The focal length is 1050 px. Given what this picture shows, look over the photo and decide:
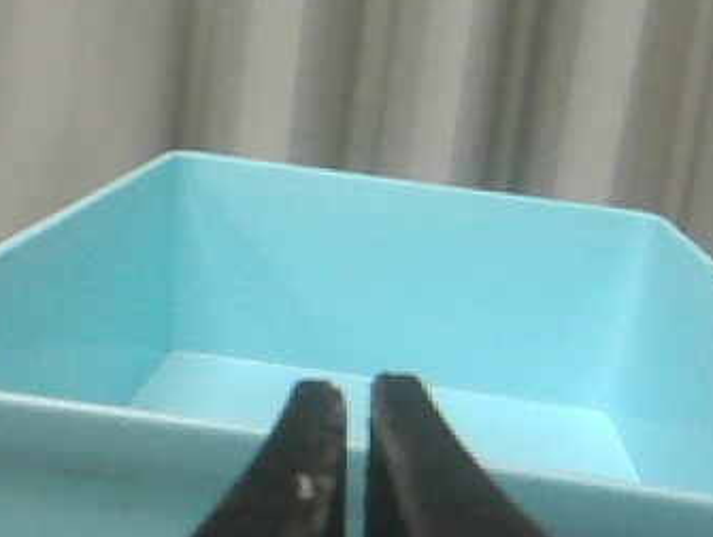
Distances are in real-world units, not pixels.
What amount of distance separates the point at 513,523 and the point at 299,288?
443 millimetres

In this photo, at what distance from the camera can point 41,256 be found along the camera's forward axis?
1.114ft

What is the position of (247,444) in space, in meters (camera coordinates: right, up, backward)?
(-0.021, -0.034, -0.208)

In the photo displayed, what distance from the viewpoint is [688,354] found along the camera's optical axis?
16.32 inches

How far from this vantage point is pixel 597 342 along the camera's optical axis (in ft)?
1.70

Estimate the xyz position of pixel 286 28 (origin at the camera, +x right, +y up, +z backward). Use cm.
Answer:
(-4.4, 15.1, -65.3)

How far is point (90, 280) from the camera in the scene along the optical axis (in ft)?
1.29

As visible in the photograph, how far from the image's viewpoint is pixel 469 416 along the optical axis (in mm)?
498

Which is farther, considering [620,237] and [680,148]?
[680,148]

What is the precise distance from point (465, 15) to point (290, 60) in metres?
0.11

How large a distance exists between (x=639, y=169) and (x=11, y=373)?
47.1cm

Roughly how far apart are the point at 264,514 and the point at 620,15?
61.2 cm

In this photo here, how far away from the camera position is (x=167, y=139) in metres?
0.69

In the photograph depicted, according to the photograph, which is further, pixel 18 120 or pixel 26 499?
pixel 18 120

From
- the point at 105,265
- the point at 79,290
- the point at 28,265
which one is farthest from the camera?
the point at 105,265

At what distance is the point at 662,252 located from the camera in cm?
47.8

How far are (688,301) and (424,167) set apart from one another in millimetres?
282

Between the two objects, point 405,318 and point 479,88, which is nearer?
point 405,318

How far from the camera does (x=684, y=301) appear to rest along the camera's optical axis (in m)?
0.43

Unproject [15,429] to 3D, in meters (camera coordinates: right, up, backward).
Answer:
(-0.067, -0.031, -0.209)

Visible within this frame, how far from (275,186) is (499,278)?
119 mm

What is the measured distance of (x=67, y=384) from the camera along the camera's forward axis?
374 mm

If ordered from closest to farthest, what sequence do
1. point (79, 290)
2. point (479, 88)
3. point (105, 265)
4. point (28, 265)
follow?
point (28, 265), point (79, 290), point (105, 265), point (479, 88)
